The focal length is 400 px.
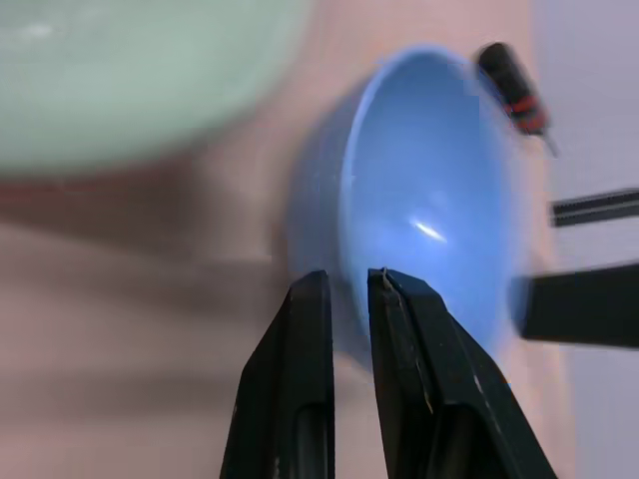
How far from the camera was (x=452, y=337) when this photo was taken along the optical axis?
68 millimetres

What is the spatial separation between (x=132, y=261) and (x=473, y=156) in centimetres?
15.6

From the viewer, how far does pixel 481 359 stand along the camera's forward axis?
6.5 cm

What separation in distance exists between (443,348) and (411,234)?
13.3 centimetres

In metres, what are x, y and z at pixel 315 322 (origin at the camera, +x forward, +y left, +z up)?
(0.072, 0.000, -0.015)

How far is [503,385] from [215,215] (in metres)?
0.10

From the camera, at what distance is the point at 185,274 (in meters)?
0.12

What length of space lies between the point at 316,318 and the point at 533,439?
3.9 centimetres

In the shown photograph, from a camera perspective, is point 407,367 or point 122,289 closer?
point 407,367

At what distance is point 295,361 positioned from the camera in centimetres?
6.5

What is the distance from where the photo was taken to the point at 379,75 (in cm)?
11.0

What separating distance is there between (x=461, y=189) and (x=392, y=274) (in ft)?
0.40

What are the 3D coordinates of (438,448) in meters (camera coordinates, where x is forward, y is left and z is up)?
(0.060, -0.019, -0.032)

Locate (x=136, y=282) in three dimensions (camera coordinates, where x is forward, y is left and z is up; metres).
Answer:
(0.109, 0.050, -0.012)

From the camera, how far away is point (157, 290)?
113mm

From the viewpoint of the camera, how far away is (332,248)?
0.10 metres

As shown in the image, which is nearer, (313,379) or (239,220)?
(313,379)

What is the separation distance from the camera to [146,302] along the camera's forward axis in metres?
0.11

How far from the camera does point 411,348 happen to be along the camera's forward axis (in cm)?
6.7

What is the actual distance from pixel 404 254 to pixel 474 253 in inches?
1.47
